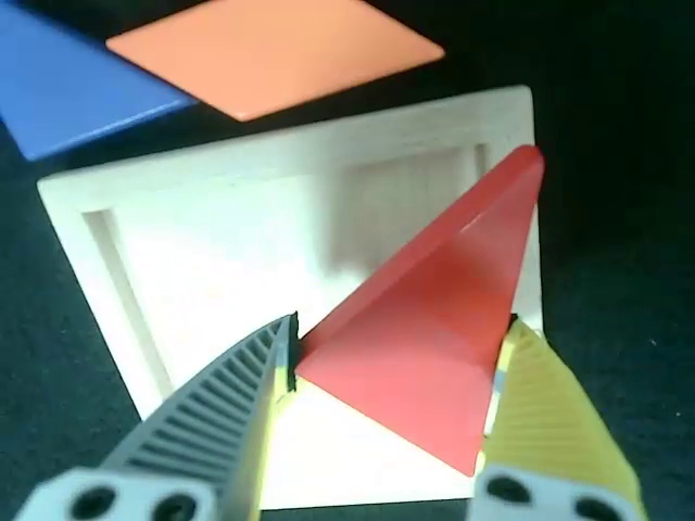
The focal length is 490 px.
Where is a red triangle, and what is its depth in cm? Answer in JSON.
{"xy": [434, 326], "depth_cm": 10.8}
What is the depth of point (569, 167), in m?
0.122
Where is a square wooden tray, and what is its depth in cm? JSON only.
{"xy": [282, 147], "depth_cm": 12.1}
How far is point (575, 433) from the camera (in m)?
0.088
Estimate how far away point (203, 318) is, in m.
0.147
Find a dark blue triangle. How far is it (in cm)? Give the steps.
Location: (65, 98)
Endpoints: (44, 158), (103, 44)
Size in the image = √((103 - 44)² + (158 - 44)²) = 128 px
True size ≈ 3.2 cm
Distance from the camera = focal length · true size / size in the image = 490 · 3.2 / 128 = 12.2 cm
